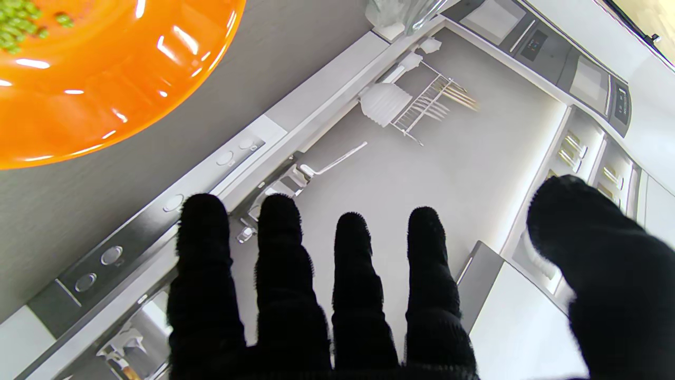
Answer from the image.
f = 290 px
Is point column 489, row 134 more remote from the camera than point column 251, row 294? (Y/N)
Y

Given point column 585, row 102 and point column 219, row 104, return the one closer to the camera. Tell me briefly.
Point column 219, row 104, by the look of it.

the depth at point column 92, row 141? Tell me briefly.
It's 17.9 cm away.

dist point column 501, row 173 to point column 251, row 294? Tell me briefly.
Looks like 49.1 cm.

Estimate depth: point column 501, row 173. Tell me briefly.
The camera is 55.6 cm from point column 501, row 173.

